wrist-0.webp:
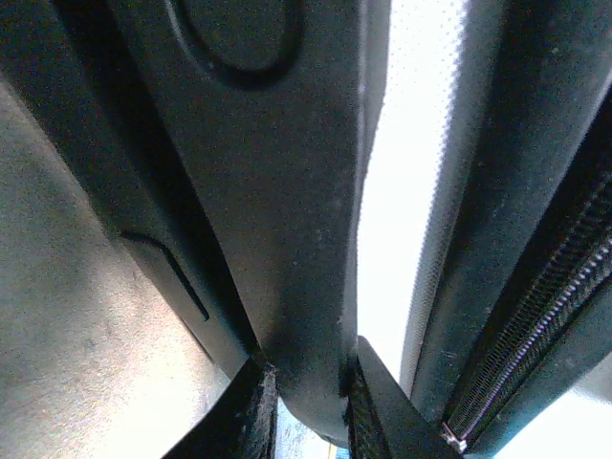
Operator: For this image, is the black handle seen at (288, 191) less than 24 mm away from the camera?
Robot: No
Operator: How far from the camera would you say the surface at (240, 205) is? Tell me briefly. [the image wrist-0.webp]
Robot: About 51 mm from the camera.
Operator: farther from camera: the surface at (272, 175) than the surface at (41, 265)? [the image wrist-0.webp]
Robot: No
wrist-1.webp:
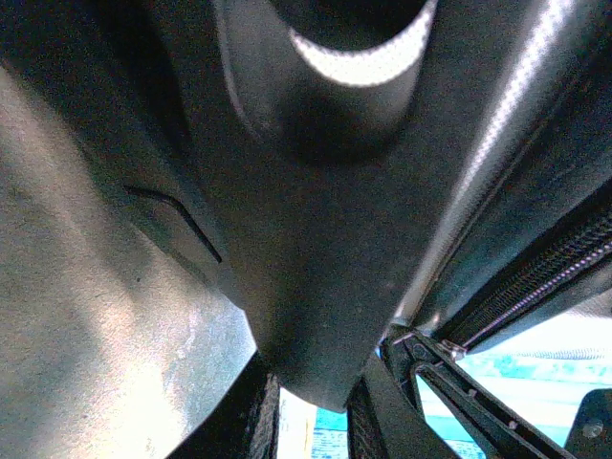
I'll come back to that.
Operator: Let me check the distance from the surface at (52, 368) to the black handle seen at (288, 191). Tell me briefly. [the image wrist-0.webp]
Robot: About 80 mm.
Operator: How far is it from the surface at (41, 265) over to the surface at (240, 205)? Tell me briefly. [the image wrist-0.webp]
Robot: Roughly 61 mm.
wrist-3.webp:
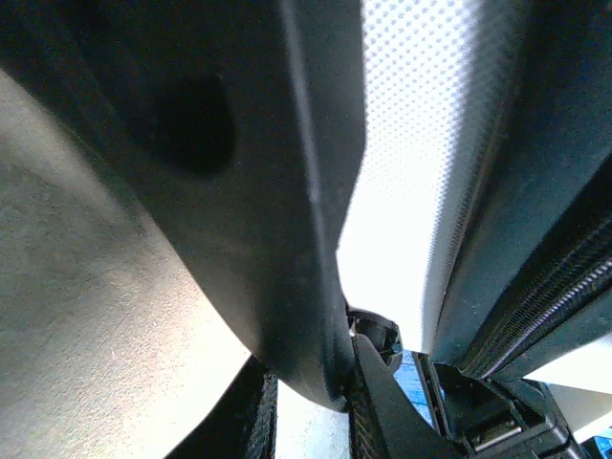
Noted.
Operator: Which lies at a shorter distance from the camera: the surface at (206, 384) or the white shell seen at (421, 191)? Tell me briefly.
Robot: The white shell seen at (421, 191) is closer to the camera.
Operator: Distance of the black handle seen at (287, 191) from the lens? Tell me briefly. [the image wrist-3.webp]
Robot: 46 mm.
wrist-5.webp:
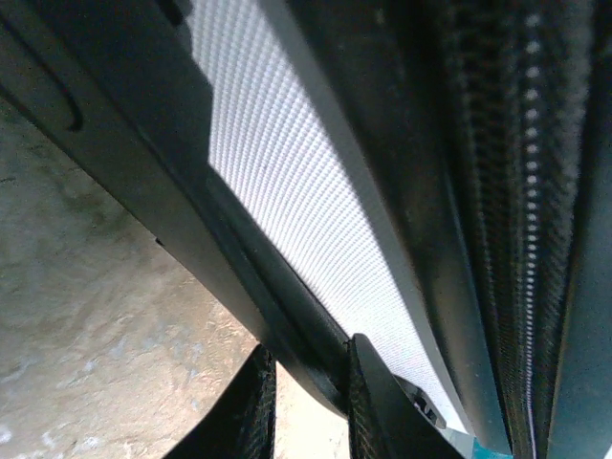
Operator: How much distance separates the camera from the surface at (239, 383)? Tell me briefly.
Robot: It's roughly 69 mm from the lens.
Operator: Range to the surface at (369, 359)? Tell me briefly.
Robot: I'd say 74 mm.
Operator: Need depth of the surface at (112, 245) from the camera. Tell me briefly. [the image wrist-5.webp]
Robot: The camera is 110 mm from the surface at (112, 245).
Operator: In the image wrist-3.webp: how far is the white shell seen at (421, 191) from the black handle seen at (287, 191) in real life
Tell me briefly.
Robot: Close to 38 mm.
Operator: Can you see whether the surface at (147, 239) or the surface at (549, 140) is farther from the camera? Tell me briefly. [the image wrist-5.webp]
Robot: The surface at (147, 239) is further away.
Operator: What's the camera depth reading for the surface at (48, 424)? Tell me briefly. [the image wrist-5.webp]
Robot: Depth: 97 mm.
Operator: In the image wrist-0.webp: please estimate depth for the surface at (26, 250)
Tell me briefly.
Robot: It's about 79 mm away.
